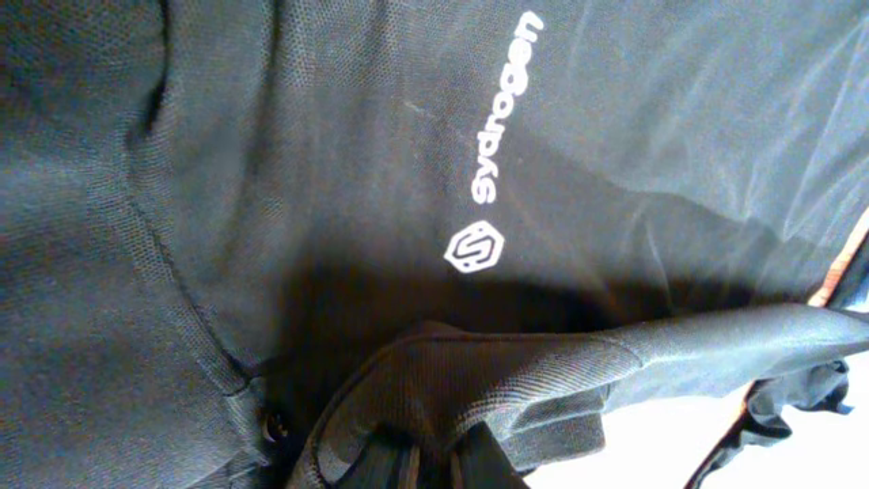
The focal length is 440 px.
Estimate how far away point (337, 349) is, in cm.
15.3
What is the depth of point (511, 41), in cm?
14.3
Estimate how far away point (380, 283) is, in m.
0.16
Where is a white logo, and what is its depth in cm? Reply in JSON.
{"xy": [475, 250], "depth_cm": 17.2}
